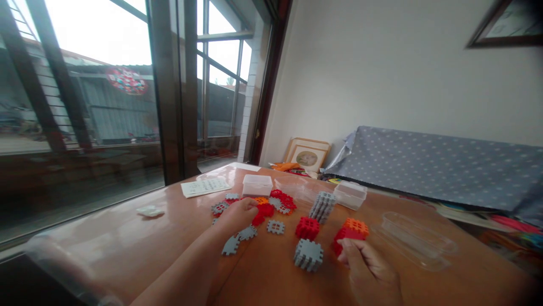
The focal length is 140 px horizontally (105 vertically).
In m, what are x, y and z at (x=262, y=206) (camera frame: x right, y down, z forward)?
(-0.037, 0.248, 0.505)

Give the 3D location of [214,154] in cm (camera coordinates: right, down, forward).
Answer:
(-87.4, -5.8, 201.6)

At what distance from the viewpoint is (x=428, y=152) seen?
1.187 m

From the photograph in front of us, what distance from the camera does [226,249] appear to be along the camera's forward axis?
1.071ft

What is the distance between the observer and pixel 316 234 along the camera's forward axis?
379mm

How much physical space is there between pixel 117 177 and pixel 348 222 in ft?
9.151

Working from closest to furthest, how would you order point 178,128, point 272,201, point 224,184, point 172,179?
1. point 272,201
2. point 224,184
3. point 178,128
4. point 172,179

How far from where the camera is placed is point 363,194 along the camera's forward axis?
637 millimetres

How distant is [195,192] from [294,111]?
1525 mm

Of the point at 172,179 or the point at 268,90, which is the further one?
the point at 268,90

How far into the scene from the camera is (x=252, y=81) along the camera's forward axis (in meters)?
1.384

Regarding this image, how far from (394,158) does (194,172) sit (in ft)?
5.592

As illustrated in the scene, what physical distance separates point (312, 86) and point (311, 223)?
1733 mm

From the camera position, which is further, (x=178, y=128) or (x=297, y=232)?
(x=178, y=128)

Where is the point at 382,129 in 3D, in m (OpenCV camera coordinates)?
(0.975, -0.319, 1.202)

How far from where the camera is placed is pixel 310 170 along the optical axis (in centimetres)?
155.1

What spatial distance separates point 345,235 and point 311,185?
32.9 cm

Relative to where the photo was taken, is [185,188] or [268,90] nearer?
[185,188]

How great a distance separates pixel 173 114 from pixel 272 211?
0.727 metres

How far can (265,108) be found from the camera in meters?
1.421

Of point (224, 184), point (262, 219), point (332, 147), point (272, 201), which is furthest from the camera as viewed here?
point (332, 147)

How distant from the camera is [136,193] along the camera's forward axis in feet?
5.794

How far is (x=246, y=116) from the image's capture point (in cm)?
157.1
